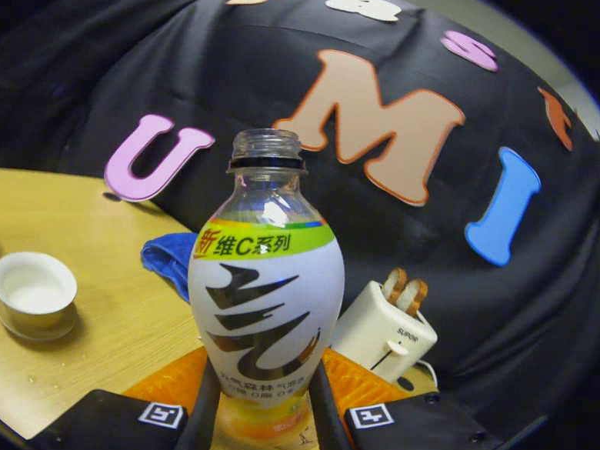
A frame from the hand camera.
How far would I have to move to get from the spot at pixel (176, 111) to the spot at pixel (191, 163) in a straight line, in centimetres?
~21.2 centimetres.
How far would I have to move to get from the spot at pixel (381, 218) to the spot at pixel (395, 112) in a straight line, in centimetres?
~27.5 centimetres.
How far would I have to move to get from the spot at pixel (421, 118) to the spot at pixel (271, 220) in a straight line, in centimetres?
~55.6 centimetres.
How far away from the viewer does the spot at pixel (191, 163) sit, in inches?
~25.0 inches.
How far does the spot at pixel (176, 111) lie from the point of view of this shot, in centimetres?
~61.6 centimetres.
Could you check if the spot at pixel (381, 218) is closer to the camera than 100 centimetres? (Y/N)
Y.
